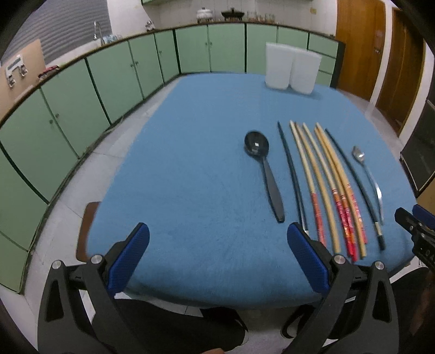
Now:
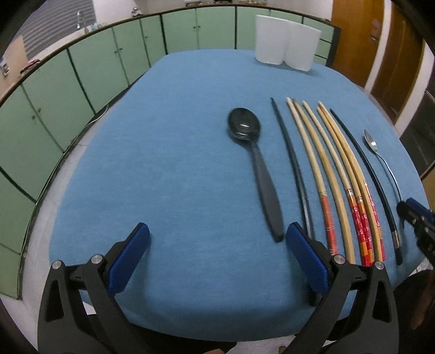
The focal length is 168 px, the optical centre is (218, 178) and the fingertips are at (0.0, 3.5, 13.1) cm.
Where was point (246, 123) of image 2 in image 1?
[258, 142]
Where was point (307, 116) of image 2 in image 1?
[305, 135]
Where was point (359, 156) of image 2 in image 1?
[346, 165]
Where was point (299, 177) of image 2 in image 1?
[295, 181]
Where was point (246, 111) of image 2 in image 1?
[258, 133]
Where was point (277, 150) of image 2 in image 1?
[281, 162]
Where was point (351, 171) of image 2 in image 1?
[337, 176]
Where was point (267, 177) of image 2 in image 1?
[274, 183]
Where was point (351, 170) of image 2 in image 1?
[337, 175]
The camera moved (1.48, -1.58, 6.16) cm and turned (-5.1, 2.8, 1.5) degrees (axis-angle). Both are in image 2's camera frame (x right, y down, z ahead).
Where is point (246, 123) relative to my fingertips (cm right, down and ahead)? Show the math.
In image 1: (258, 142)
Lens distortion: small
With the camera's turn undone = (258, 142) rotated by (5.1, -2.8, -1.5) degrees = (249, 126)
Shift in x = 249 - 246 = 3 px, too small to triangulate
Estimated depth ~ 16.2 cm
Right of the camera ~ 2.8 cm
Down from the camera ~ -5.5 cm
Offset = (right, down, depth) - fingertips = (2.8, -5.5, 16.2) - (0.0, 3.5, 13.1) = (2.8, -9.0, 3.1) cm
Between the fingers? no
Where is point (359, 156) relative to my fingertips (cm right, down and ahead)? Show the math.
In image 1: (346, 165)
Lens distortion: too large to triangulate
Estimated depth ~ 15.9 cm
Right of the camera ~ 18.5 cm
Down from the camera ~ -2.9 cm
Offset = (right, down, depth) - fingertips = (18.5, -2.9, 15.9) - (0.0, 3.5, 13.1) = (18.5, -6.4, 2.8) cm
Between the fingers? no
